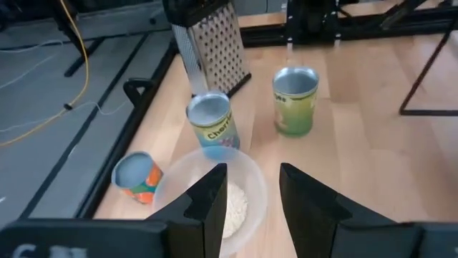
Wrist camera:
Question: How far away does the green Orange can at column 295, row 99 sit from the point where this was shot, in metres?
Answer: 0.331 metres.

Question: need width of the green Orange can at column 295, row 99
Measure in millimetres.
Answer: 58 millimetres.

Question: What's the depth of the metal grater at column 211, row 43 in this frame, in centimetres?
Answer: 40.3 centimetres.

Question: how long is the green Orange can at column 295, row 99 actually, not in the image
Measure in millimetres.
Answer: 111 millimetres.

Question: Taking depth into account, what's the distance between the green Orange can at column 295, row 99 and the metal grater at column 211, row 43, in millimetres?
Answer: 181 millimetres.

